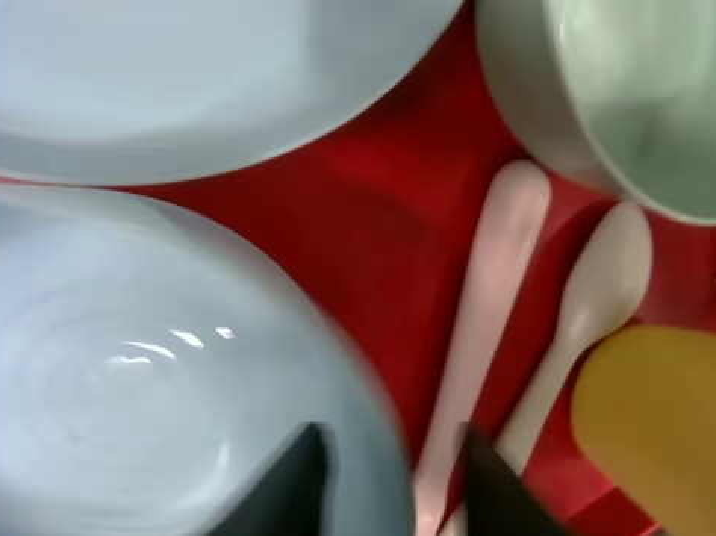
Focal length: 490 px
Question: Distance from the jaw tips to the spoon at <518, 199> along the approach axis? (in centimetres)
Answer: About 8.1cm

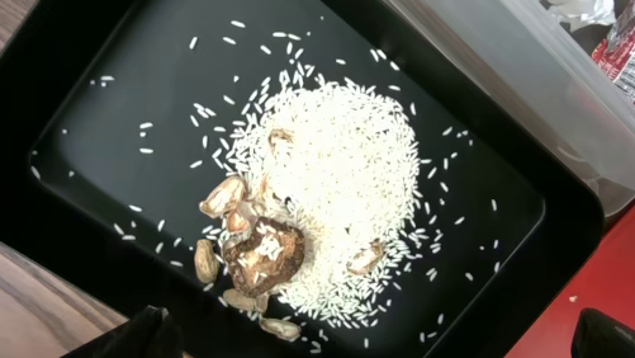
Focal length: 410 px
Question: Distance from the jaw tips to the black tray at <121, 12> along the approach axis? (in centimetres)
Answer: About 14.6cm

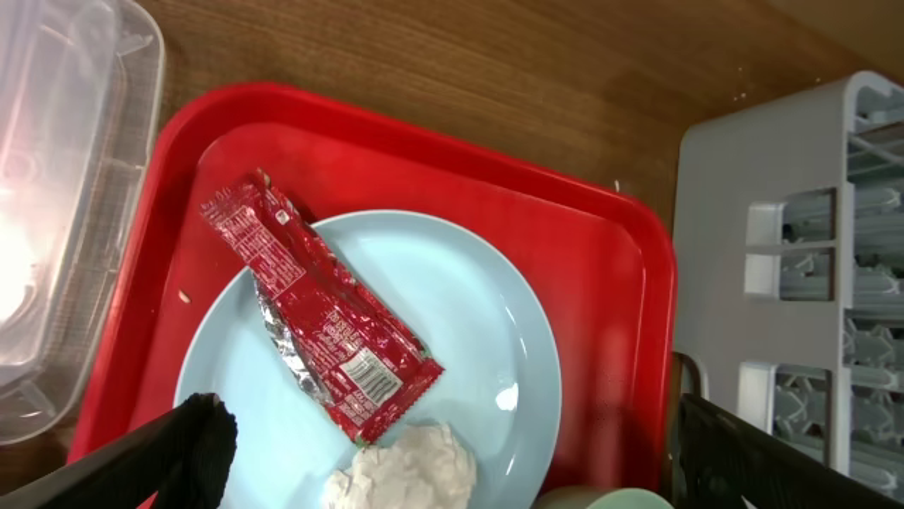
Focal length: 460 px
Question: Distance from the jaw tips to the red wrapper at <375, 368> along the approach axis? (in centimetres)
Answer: About 9.9cm

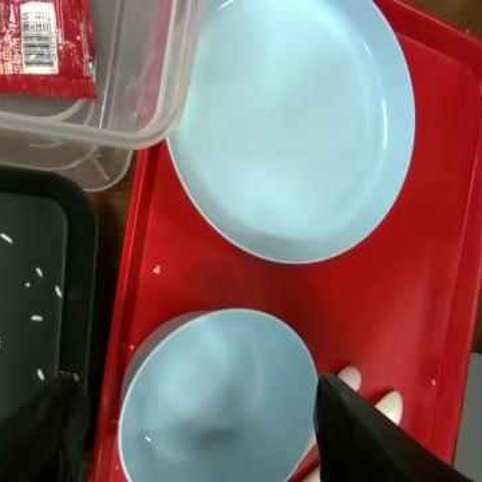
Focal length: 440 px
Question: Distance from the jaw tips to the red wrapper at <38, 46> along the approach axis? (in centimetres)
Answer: About 16.4cm

